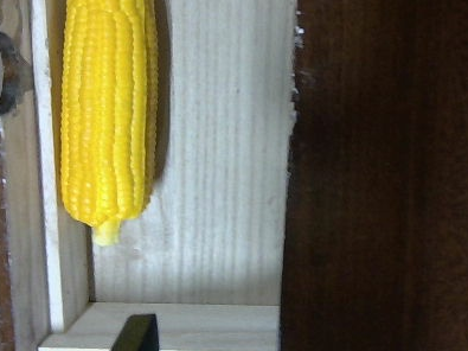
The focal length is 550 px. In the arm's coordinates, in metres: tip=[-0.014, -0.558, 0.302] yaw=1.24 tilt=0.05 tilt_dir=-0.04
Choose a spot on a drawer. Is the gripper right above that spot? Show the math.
Drawer: at (198, 260)
Spot straight below the gripper: (309, 251)
Gap right in the picture ≈ -0.059 m
Gap up in the picture ≈ -0.048 m
Picture right, in the arm's axes = (cos(yaw), sin(yaw)) = (cos(1.24), sin(1.24)) = (0.325, 0.946)
Picture up, in the arm's axes = (-sin(yaw), cos(yaw)) = (-0.946, 0.325)
Move = gap right * picture right + gap up * picture up = -0.059 * (0.325, 0.946) + (-0.048) * (-0.946, 0.325) = (0.026, -0.071) m
New position = tip + move = (-0.014, -0.558) + (0.026, -0.071) = (0.012, -0.629) m
Distance to move = sqrt(0.026^2 + (-0.071)^2) = 0.076 m
Lined up (within 0.02 m)? 0.076 >= 0.02, so no
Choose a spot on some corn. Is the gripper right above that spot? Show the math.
Corn: at (108, 110)
Spot straight below the gripper: (309, 251)
Gap right in the picture ≈ -0.095 m
Gap up in the picture ≈ 0.048 m
Picture right, in the arm's axes = (cos(yaw), sin(yaw)) = (cos(1.24), sin(1.24)) = (0.325, 0.946)
Picture up, in the arm's axes = (-sin(yaw), cos(yaw)) = (-0.946, 0.325)
Move = gap right * picture right + gap up * picture up = -0.095 * (0.325, 0.946) + 0.048 * (-0.946, 0.325) = (-0.076, -0.074) m
New position = tip + move = (-0.014, -0.558) + (-0.076, -0.074) = (-0.090, -0.632) m
Distance to move = sqrt((-0.076)^2 + (-0.074)^2) = 0.106 m
Lined up (within 0.02 m)? 0.106 >= 0.02, so no
